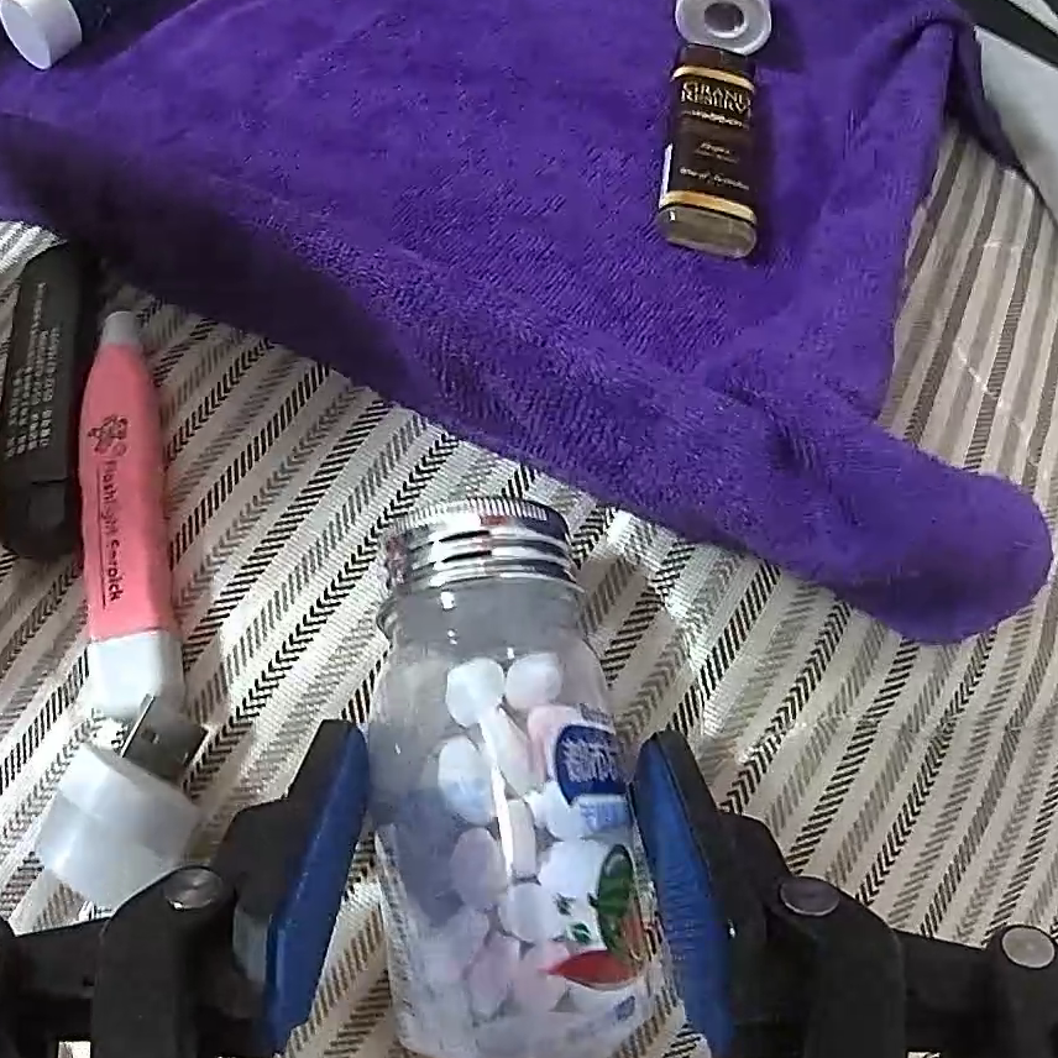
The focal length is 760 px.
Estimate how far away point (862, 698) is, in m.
0.13
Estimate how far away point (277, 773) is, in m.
0.12
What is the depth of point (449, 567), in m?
0.12
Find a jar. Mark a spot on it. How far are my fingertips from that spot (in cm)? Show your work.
Where the fingertips would meet: pixel (509, 765), depth ≈ 12.9 cm
Jar: pixel (511, 860), depth ≈ 9.4 cm
Ahead = object depth - fingertip depth = 9.4 - 12.9 = -3.5 cm
Right of the fingertips ≈ 0.0 cm
Down from the fingertips ≈ 0.3 cm
Distance = sqrt(ahead^2 + right^2 + down^2) = sqrt((-3.5)^2 + 0.0^2 + 0.3^2) = 3.5 cm
